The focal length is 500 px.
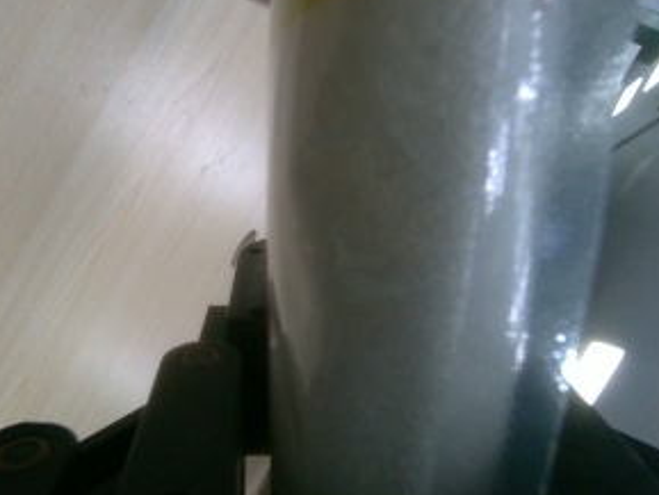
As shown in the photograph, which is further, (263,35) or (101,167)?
(263,35)

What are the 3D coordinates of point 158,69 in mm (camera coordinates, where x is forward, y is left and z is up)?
(266, 95, 99)

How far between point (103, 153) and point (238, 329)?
0.701 feet

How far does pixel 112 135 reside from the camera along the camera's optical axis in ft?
0.85

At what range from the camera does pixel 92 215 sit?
0.28m

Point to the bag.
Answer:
[438,179]

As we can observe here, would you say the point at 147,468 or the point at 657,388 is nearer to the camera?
the point at 147,468

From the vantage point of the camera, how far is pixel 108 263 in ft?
1.02

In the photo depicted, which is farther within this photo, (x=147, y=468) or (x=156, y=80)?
(x=156, y=80)

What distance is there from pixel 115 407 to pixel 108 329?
6.8 centimetres

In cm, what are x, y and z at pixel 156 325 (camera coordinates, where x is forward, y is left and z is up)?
(38.2, 13.8, -6.1)

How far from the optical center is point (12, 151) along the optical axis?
0.20m

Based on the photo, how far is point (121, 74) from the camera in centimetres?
24.2

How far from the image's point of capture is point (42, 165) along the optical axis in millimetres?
223

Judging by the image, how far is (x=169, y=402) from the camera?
64 millimetres

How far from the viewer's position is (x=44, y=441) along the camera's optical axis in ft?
0.19

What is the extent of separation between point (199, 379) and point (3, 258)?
217 millimetres

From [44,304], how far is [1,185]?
0.311 ft
